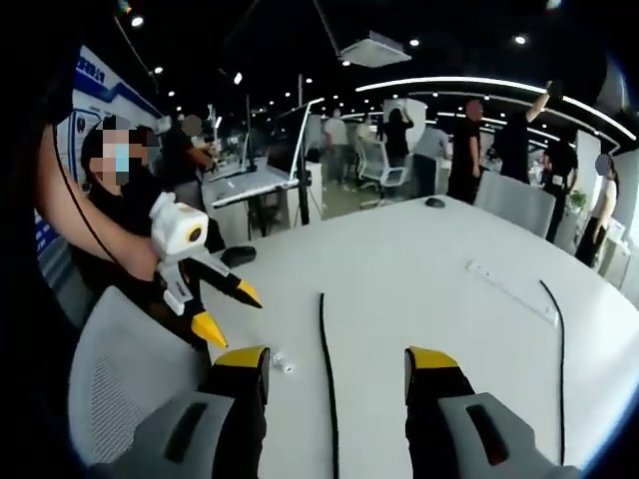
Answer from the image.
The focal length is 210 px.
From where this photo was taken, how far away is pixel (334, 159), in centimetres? It's about 391.2 cm away.
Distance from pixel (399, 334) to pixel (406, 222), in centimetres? Looks like 49.0 cm.
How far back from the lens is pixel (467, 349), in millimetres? Roughly 258 mm from the viewpoint.
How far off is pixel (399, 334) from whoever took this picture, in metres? Maybe 0.307 m.
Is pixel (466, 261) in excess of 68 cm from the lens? No
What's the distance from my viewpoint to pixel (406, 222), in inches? That's 27.9 in.
